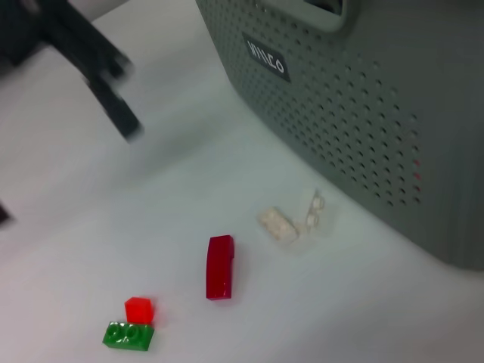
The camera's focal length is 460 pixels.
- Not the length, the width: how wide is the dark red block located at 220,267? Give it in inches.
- 0.7 in
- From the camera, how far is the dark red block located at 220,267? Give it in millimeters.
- 315 mm
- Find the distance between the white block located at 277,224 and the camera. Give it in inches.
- 13.1 in
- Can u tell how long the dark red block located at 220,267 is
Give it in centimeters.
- 4.6 cm
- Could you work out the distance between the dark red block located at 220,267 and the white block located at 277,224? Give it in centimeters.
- 5.2 cm
